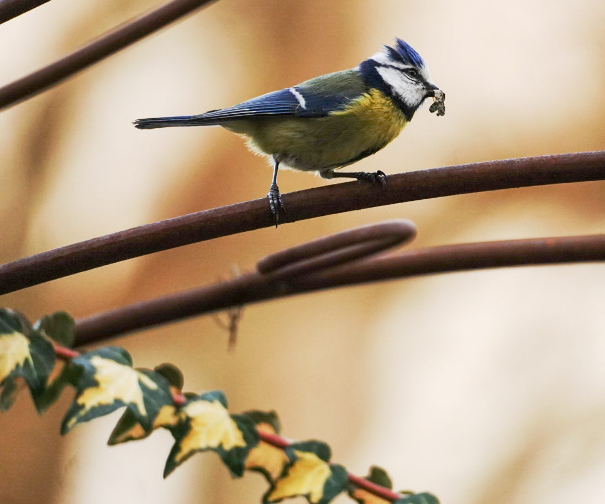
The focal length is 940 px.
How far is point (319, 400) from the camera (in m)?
0.463
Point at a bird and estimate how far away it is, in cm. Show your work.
Pixel: (327, 118)
Edge pixels: (138, 127), (438, 89)
Size in pixels = sqrt((438 - 138)^2 + (127 - 89)^2) = 302 px
Real size: about 11.4 cm
Distance = focal length * real size / size in pixels = 940 * 11.4 / 302 = 35.5 cm
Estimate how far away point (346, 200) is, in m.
0.248
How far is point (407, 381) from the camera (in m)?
0.462
